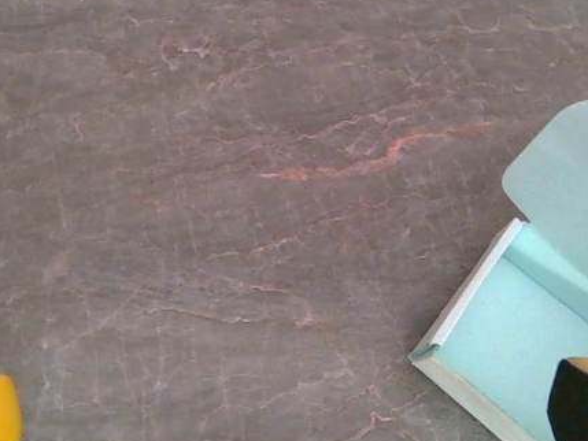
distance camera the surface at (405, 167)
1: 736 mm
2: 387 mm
2
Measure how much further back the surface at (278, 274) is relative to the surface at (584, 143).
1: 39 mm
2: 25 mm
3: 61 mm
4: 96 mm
3
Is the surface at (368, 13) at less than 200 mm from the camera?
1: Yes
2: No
2
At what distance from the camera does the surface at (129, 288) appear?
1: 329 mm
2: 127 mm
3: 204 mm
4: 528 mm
1
